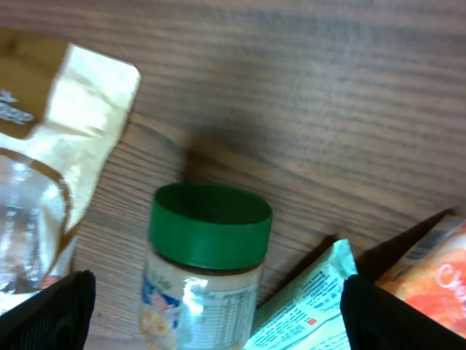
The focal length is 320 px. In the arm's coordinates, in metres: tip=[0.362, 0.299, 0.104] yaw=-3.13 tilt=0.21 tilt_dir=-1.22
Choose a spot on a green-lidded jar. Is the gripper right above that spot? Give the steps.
Green-lidded jar: pixel (210, 224)
Spot straight below the gripper: (227, 228)
Offset right in the picture ≈ -0.008 m
Offset up in the picture ≈ 0.003 m
Picture right, in the arm's axes = (cos(yaw), sin(yaw)) = (cos(-3.13), sin(-3.13)) = (-1.000, -0.012)
Picture up, in the arm's axes = (-sin(yaw), cos(yaw)) = (0.012, -1.000)
Move = offset right × picture right + offset up × picture up = -0.008 × (-1.000, -0.012) + 0.003 × (0.012, -1.000) = (0.008, -0.003) m
New position = tip + move = (0.362, 0.299) + (0.008, -0.003) = (0.370, 0.296) m
Distance to move = √(0.008² + (-0.003)²) = 0.009 m
Lined up (within 0.02 m)? 0.009 < 0.02, so yes
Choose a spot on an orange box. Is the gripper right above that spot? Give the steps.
Orange box: pixel (456, 278)
Spot straight below the gripper: (227, 228)
Offset right in the picture ≈ 0.120 m
Offset up in the picture ≈ -0.034 m
Picture right, in the arm's axes = (cos(yaw), sin(yaw)) = (cos(-3.13), sin(-3.13)) = (-1.000, -0.012)
Picture up, in the arm's axes = (-sin(yaw), cos(yaw)) = (0.012, -1.000)
Move = offset right × picture right + offset up × picture up = 0.120 × (-1.000, -0.012) + (-0.034) × (0.012, -1.000) = (-0.120, 0.033) m
New position = tip + move = (0.362, 0.299) + (-0.120, 0.033) = (0.242, 0.332) m
Distance to move = √((-0.120)² + 0.033²) = 0.124 m
Lined up (within 0.02 m)? 0.124 ≥ 0.02, so no
